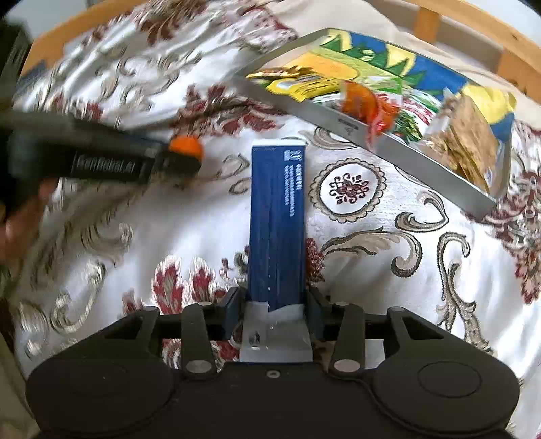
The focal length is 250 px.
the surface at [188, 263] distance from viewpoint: 173 mm.
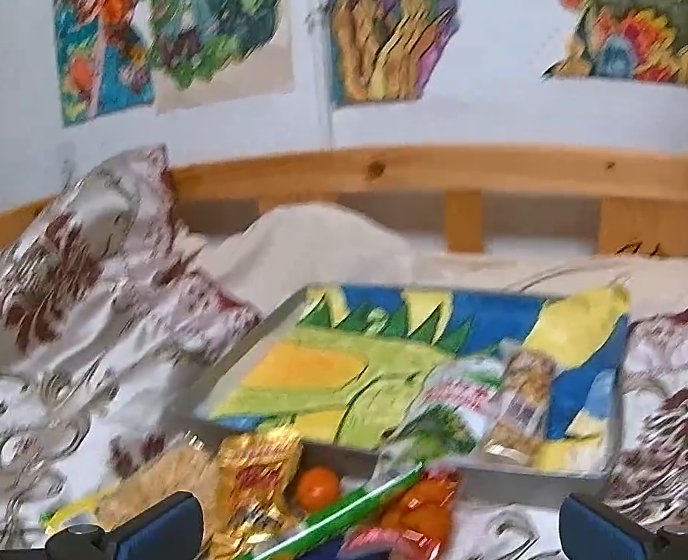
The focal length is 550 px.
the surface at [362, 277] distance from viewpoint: 634 mm.
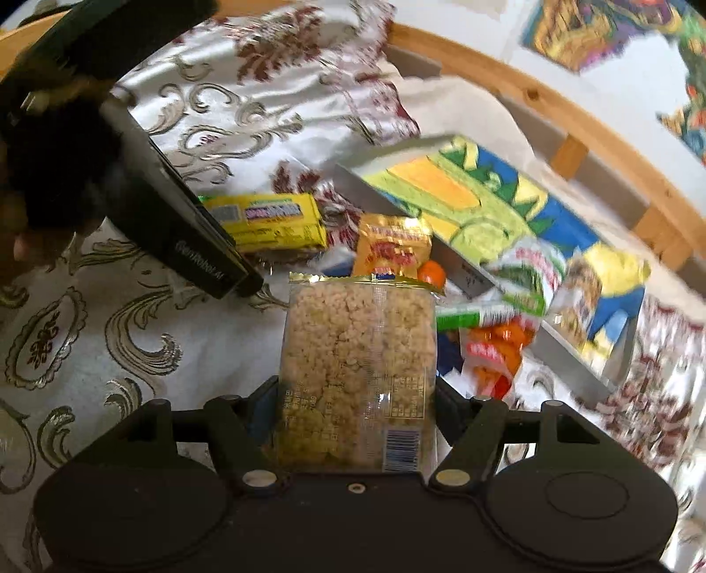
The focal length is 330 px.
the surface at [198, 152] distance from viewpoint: 281 mm.
